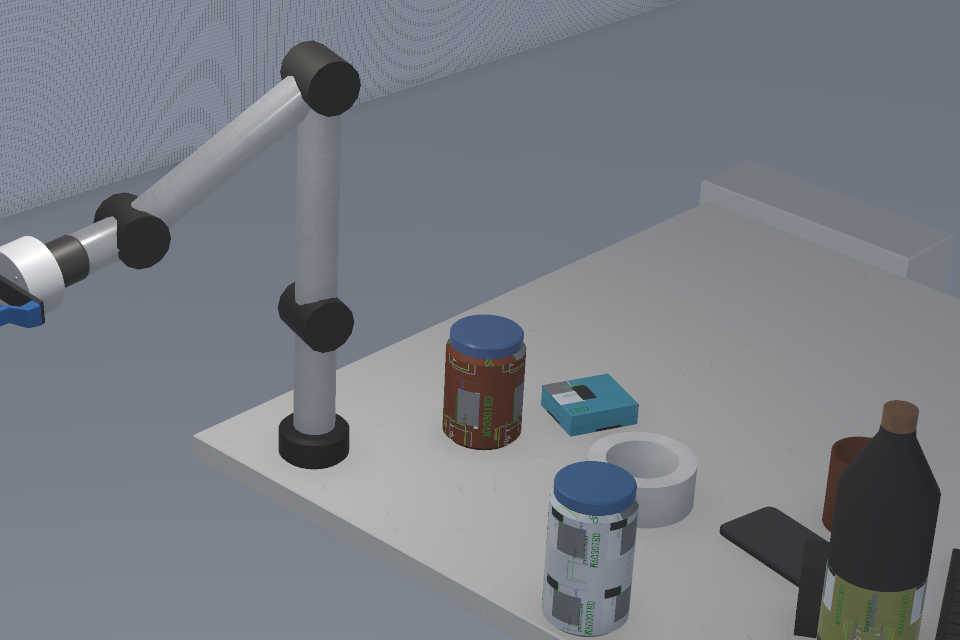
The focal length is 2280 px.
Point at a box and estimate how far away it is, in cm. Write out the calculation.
Pixel: (589, 404)
Edges: (548, 412), (631, 397)
Apparent size = √((631 - 548)² + (412 - 397)²) = 84 px
Actual size ≈ 9.2 cm
Depth = focal length × actual size / apparent size = 2280 × 9.2 / 84 = 249.7 cm
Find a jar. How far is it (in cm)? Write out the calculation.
Pixel: (484, 382)
Edges: (481, 449), (487, 315)
Apparent size = √((487 - 481)² + (449 - 315)²) = 134 px
Actual size ≈ 14.3 cm
Depth = focal length × actual size / apparent size = 2280 × 14.3 / 134 = 243.3 cm
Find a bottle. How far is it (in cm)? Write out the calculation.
Pixel: (881, 536)
Edges: (833, 516), (934, 530)
Apparent size = √((934 - 833)² + (530 - 516)²) = 102 px
Actual size ≈ 8.6 cm
Depth = focal length × actual size / apparent size = 2280 × 8.6 / 102 = 192.2 cm
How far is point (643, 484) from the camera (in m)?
2.303
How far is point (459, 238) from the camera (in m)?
4.979
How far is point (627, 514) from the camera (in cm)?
209.3
